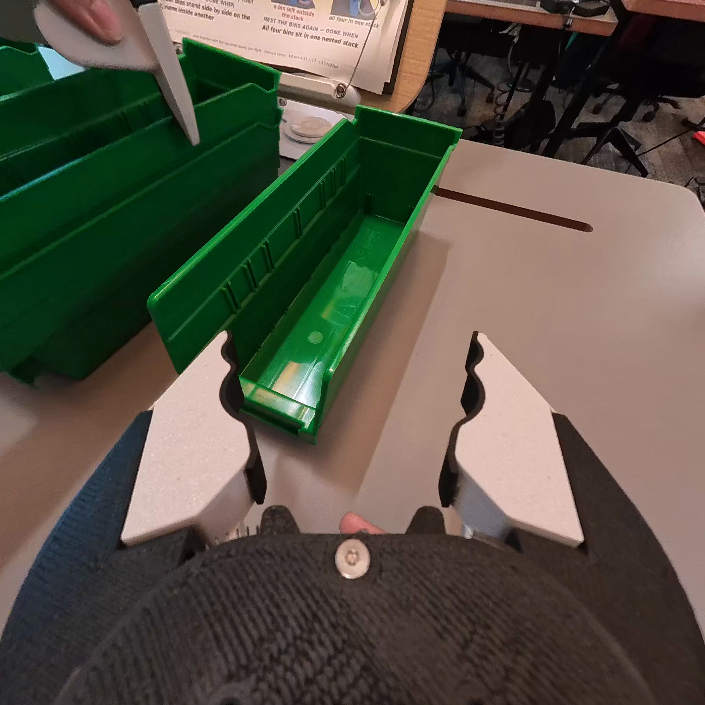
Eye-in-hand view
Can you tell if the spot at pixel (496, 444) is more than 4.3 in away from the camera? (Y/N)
N.

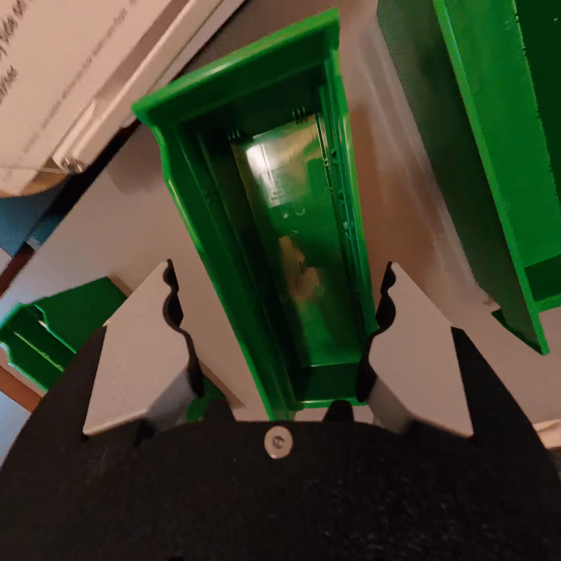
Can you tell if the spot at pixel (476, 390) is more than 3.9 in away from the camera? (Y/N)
N.

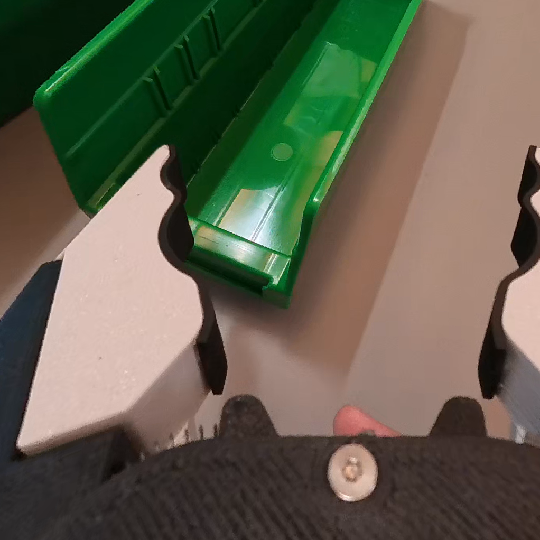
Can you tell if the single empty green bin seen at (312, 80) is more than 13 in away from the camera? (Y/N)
N.

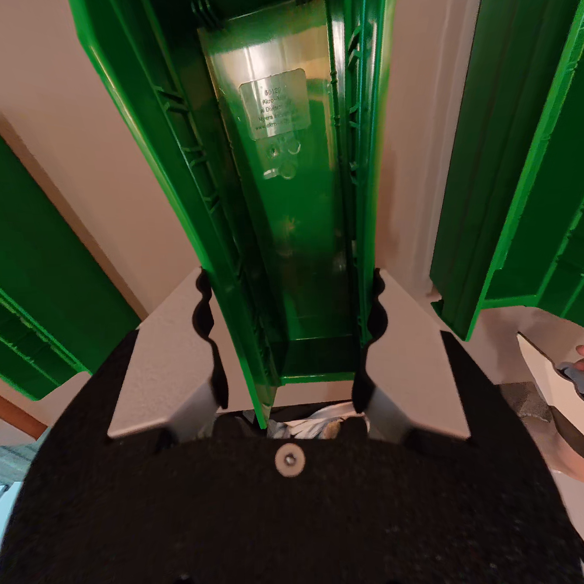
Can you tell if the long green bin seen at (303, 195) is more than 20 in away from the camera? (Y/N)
N.

